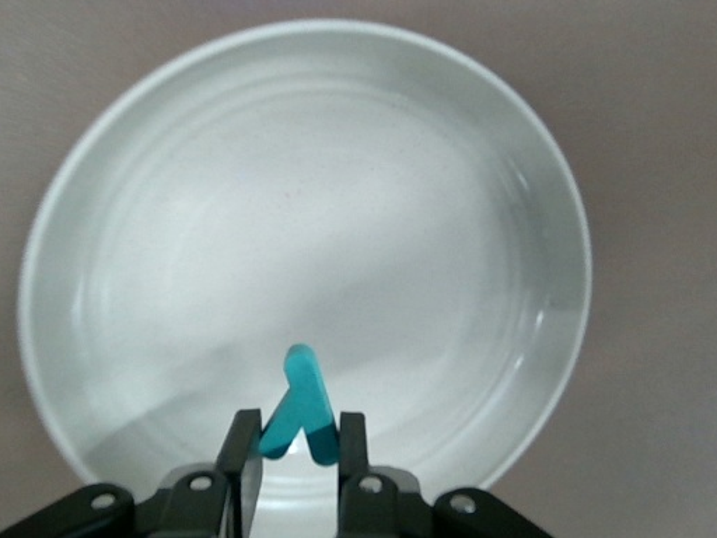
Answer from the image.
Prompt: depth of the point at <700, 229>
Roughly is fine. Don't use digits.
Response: twenty-five centimetres

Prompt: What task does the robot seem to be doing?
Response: Picking or placing a small object

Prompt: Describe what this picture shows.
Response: A black gripper holds a small teal piece shaped like an upside-down Y over a round, whitish dish on a plain brownish-grey surface.

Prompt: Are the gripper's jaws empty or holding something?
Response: The gripper's jaws are holding something.

